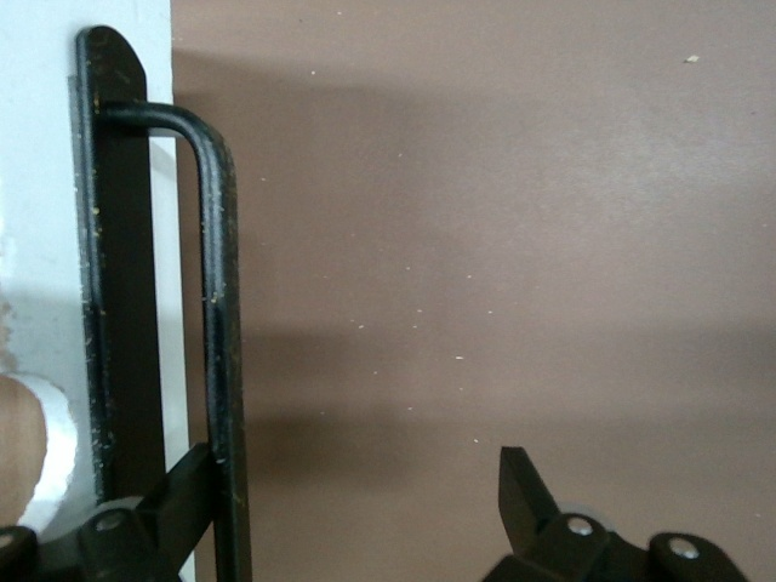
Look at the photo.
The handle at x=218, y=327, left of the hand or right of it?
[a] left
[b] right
[a] left
